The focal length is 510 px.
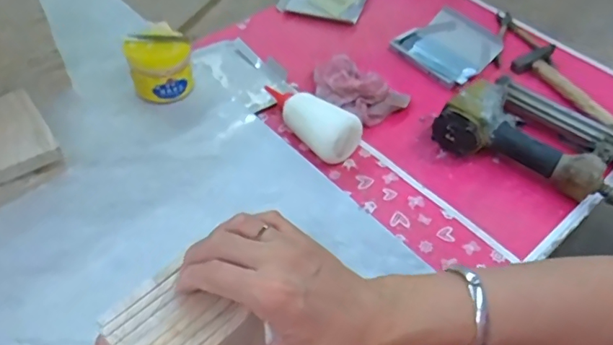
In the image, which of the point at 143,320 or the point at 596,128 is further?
the point at 596,128

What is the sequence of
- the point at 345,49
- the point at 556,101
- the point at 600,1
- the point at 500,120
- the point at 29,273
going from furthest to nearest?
the point at 600,1, the point at 345,49, the point at 556,101, the point at 500,120, the point at 29,273

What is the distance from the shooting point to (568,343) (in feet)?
1.095

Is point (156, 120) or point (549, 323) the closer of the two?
point (549, 323)

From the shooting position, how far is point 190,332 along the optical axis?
1.154ft

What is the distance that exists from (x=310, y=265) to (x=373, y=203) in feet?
0.839

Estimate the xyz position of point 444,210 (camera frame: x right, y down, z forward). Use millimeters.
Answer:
(160, 44, 587)

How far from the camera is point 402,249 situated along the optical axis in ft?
1.755

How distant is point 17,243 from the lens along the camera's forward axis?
50.5 centimetres

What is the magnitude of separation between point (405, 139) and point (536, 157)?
15.9 cm

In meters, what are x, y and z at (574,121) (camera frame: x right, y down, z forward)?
(0.349, -0.066, 0.660)

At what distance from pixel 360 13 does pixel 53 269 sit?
620 mm

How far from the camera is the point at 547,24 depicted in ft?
3.519

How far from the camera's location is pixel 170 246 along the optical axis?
0.516m

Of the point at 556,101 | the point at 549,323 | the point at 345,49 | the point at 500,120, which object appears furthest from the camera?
the point at 345,49

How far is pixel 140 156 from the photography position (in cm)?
58.9

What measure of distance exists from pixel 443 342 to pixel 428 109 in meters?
0.422

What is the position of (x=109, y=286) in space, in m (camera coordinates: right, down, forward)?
(-0.190, 0.110, 0.488)

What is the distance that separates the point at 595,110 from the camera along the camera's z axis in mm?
689

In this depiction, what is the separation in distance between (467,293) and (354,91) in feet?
1.255

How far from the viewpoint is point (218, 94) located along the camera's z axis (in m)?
0.687

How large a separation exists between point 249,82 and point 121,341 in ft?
1.470

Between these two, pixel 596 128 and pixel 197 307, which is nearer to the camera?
pixel 197 307
